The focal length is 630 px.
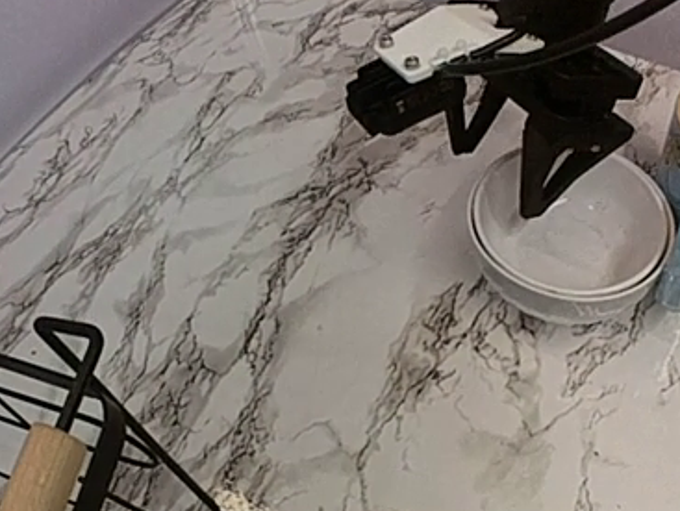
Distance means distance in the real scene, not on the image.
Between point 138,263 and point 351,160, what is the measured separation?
18.1 cm

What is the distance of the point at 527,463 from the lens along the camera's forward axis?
31.6 cm

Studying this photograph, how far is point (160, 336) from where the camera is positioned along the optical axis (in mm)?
416

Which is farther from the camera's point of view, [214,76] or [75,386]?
[214,76]

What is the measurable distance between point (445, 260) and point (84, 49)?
512 mm

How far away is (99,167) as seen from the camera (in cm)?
54.6

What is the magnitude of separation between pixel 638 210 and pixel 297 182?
25.0 cm

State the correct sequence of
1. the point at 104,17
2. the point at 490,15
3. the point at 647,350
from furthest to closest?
1. the point at 104,17
2. the point at 647,350
3. the point at 490,15

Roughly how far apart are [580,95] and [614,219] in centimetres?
10.7

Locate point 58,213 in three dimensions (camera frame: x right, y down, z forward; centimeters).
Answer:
(-25.0, -4.2, 52.1)

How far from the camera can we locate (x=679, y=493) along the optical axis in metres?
0.286

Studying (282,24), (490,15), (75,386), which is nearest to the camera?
(75,386)

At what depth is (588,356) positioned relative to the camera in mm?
347

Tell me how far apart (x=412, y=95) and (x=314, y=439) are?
199 mm

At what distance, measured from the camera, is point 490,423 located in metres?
0.335

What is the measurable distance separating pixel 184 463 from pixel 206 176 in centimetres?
24.2

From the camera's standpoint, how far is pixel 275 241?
1.465ft

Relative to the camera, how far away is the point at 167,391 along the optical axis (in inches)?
15.29

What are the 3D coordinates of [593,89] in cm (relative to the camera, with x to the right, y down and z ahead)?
(12.3, -8.4, 28.5)

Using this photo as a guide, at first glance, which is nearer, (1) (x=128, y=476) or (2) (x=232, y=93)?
(1) (x=128, y=476)

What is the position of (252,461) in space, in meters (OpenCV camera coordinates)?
(-0.051, 0.119, 0.348)

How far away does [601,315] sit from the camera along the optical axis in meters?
0.321

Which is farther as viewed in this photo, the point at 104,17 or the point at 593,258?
the point at 104,17
